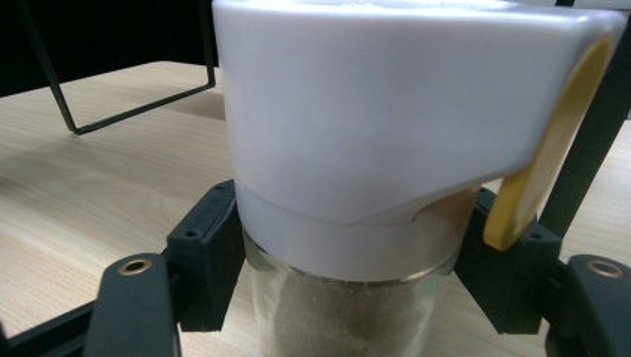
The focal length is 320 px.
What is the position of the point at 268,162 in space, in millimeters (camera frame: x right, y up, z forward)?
(-9, 3, 62)

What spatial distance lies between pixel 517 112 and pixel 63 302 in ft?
0.75

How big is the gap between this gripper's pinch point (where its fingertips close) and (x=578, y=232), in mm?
231

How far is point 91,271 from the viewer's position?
0.20 metres

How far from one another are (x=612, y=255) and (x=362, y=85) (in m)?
0.27

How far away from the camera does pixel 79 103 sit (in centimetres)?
46.8

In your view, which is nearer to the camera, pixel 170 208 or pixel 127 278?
pixel 127 278

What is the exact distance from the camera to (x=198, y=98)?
49.1 centimetres

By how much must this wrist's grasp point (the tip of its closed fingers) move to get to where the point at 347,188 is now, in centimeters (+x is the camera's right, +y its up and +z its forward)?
(-0.3, 0.5, -5.5)

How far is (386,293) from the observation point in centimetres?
6.9

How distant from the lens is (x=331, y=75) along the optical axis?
0.05 metres

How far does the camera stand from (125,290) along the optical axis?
0.192 feet

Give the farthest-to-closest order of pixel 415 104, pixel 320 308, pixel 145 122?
pixel 145 122 → pixel 320 308 → pixel 415 104

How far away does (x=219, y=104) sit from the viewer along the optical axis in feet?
1.55

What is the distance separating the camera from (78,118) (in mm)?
419

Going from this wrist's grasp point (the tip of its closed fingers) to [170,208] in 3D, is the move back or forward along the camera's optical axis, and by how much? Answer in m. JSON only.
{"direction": "forward", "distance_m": 0.144}

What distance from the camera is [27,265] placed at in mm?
202

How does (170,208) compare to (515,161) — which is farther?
(170,208)

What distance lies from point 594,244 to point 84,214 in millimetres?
380

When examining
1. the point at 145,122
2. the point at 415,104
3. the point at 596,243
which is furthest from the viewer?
the point at 145,122

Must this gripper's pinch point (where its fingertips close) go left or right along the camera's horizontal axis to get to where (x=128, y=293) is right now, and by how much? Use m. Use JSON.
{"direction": "left", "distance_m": 0.042}

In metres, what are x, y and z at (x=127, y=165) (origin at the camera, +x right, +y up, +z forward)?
(-0.184, 0.012, 0.316)

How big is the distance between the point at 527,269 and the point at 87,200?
0.998 feet

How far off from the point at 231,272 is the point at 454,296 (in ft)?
0.51

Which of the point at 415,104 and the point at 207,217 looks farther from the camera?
the point at 207,217

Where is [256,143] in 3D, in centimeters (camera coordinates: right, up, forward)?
(-1.1, 0.7, 6.2)

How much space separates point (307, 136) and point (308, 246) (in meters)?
0.02
